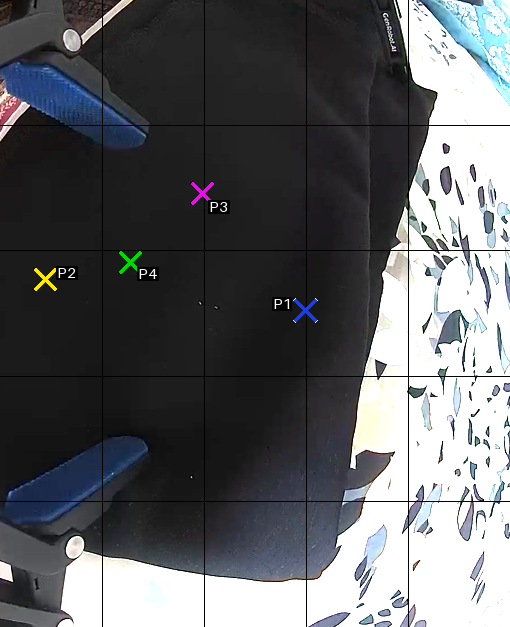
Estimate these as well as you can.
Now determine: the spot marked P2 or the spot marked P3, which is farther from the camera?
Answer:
spot marked P3
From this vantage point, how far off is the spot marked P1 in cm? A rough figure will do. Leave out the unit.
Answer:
12
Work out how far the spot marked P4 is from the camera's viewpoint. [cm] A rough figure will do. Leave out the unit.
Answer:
11
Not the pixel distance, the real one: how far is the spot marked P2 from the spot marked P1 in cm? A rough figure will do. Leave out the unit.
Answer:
9
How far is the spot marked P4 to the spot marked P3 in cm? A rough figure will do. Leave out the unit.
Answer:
4
